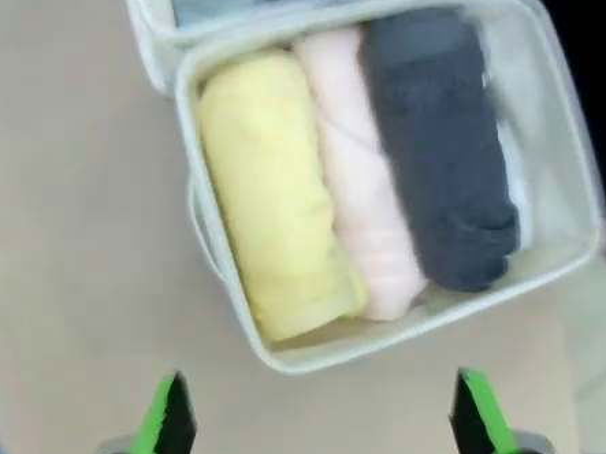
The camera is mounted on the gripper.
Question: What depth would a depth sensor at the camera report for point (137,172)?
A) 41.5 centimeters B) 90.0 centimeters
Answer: A

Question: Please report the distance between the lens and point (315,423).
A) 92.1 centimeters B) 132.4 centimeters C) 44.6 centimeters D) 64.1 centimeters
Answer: C

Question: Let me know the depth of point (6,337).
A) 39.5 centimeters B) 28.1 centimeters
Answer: A

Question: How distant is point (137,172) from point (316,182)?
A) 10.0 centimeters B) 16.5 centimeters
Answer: B

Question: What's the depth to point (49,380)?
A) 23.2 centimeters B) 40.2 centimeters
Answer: B

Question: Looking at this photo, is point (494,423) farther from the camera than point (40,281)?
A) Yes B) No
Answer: B

